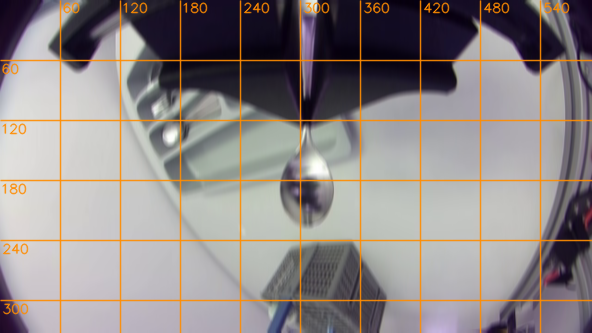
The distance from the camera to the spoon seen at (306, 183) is 112 millimetres.
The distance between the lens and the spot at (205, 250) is 631 millimetres.
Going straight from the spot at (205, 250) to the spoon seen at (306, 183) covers 666 millimetres.
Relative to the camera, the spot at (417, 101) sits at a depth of 186 millimetres.
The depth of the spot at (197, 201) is 471 millimetres.
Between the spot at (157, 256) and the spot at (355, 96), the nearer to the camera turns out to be the spot at (355, 96).
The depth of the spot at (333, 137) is 240 millimetres.
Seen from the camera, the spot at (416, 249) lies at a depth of 287 millimetres.
